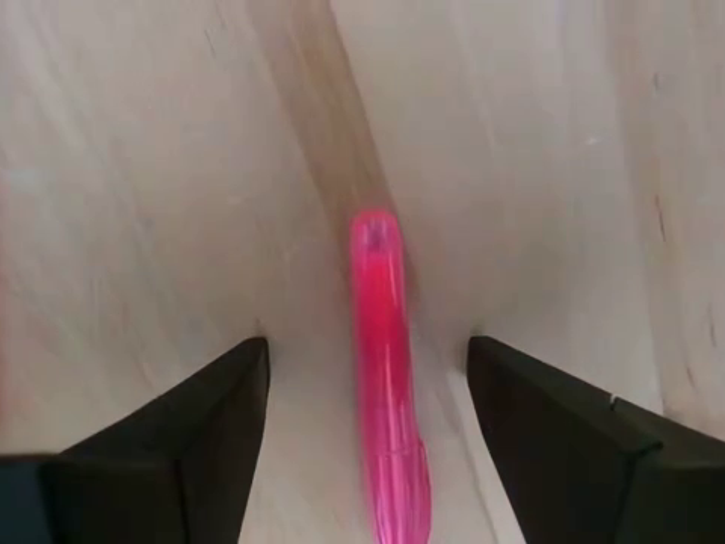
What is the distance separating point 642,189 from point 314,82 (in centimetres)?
6.3

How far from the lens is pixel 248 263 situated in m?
0.093

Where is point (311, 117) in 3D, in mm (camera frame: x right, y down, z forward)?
(-9, -27, 86)

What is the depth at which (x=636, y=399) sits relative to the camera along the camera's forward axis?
108 mm

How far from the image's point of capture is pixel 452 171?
9.0cm

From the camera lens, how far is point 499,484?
0.113m

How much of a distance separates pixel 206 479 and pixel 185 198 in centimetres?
4.9

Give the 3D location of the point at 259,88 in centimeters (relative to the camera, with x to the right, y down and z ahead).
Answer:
(-1.8, -3.2, 8.4)

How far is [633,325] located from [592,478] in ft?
0.152

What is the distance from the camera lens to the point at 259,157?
0.087 m

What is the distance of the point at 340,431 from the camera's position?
106mm

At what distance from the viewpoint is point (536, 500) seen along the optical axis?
0.081 metres

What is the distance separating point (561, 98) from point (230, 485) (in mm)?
86

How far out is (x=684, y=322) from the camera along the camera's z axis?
0.103m

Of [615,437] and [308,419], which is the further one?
[308,419]

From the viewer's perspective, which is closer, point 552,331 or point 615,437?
point 615,437

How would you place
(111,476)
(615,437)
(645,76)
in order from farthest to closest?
(645,76) > (615,437) > (111,476)
